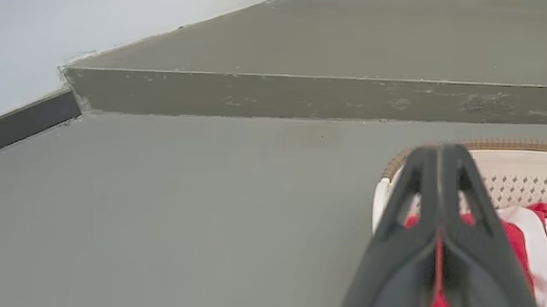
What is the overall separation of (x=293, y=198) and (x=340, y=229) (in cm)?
7.6

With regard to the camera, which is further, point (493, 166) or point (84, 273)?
point (84, 273)

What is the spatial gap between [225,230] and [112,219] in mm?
132

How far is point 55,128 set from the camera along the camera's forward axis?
31.11 inches

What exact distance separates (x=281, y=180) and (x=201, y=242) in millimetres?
125

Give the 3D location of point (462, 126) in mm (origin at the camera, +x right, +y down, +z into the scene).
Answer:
(275, -39, 717)

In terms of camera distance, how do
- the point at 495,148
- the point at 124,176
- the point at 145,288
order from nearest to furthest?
the point at 495,148, the point at 145,288, the point at 124,176

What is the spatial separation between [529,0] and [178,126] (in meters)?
0.647

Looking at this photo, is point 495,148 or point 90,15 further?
point 90,15

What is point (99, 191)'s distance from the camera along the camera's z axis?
699 mm

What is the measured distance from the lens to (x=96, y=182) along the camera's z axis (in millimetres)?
710

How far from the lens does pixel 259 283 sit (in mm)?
578

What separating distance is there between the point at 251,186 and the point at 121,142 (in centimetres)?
19.7

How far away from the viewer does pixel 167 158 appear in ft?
2.397

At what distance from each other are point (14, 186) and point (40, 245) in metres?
0.110

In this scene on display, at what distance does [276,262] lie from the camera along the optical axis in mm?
592

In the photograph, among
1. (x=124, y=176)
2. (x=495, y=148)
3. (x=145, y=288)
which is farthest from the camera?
(x=124, y=176)

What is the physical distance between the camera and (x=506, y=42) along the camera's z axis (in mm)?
750

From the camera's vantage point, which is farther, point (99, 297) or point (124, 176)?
point (124, 176)

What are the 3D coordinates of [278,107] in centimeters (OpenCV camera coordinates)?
(0.9, -6.7, 75.4)

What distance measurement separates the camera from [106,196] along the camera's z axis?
691 mm

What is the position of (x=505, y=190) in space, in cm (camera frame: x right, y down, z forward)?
(25.3, 4.3, 52.9)

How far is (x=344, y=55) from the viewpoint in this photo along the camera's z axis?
74.9 cm
